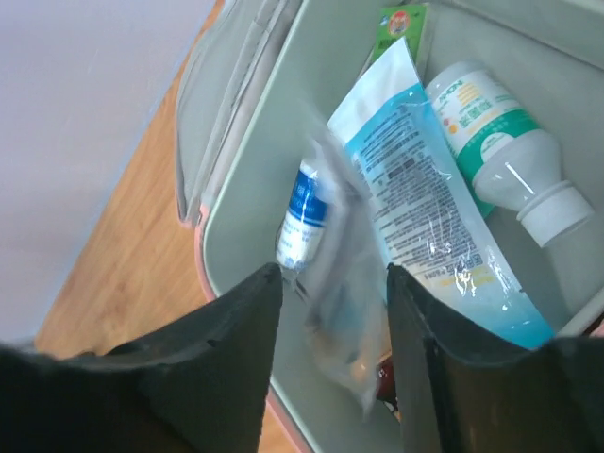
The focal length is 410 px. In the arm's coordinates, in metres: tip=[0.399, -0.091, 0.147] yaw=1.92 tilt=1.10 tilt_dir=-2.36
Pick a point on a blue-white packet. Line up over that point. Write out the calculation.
Blue-white packet: at (425, 208)
Going straight down, the gripper lands at: (443, 265)
Gap right in the image: about -0.008 m
Gap up in the image: about 0.031 m
Image right, in the arm's axes = (cos(yaw), sin(yaw)) = (cos(1.92), sin(1.92)) = (-0.342, 0.940)
Image up, in the arm's axes = (-sin(yaw), cos(yaw)) = (-0.940, -0.342)
Move = gap right * image right + gap up * image up = -0.008 * (-0.342, 0.940) + 0.031 * (-0.940, -0.342) = (-0.026, -0.018) m
New position = tip + move = (0.399, -0.091) + (-0.026, -0.018) = (0.373, -0.109) m
Distance to move = sqrt((-0.026)^2 + (-0.018)^2) = 0.032 m
Lined up already (within 0.02 m)? 0.032 >= 0.02, so no
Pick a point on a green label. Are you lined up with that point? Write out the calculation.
Green label: at (495, 142)
Going straight down, the gripper lands at: (443, 265)
Gap right in the image: about 0.034 m
Gap up in the image: about 0.059 m
Image right, in the arm's axes = (cos(yaw), sin(yaw)) = (cos(1.92), sin(1.92)) = (-0.342, 0.940)
Image up, in the arm's axes = (-sin(yaw), cos(yaw)) = (-0.940, -0.342)
Move = gap right * image right + gap up * image up = 0.034 * (-0.342, 0.940) + 0.059 * (-0.940, -0.342) = (-0.067, 0.012) m
New position = tip + move = (0.399, -0.091) + (-0.067, 0.012) = (0.332, -0.079) m
Distance to move = sqrt((-0.067)^2 + 0.012^2) = 0.068 m
Lined up (within 0.02 m)? 0.068 >= 0.02, so no
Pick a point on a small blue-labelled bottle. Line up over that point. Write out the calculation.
Small blue-labelled bottle: at (300, 212)
Going straight down, the gripper lands at: (443, 265)
Gap right in the image: about -0.109 m
Gap up in the image: about 0.036 m
Image right, in the arm's axes = (cos(yaw), sin(yaw)) = (cos(1.92), sin(1.92)) = (-0.342, 0.940)
Image up, in the arm's axes = (-sin(yaw), cos(yaw)) = (-0.940, -0.342)
Move = gap right * image right + gap up * image up = -0.109 * (-0.342, 0.940) + 0.036 * (-0.940, -0.342) = (0.003, -0.115) m
New position = tip + move = (0.399, -0.091) + (0.003, -0.115) = (0.402, -0.206) m
Distance to move = sqrt(0.003^2 + (-0.115)^2) = 0.115 m
Lined up already (within 0.02 m)? 0.115 >= 0.02, so no
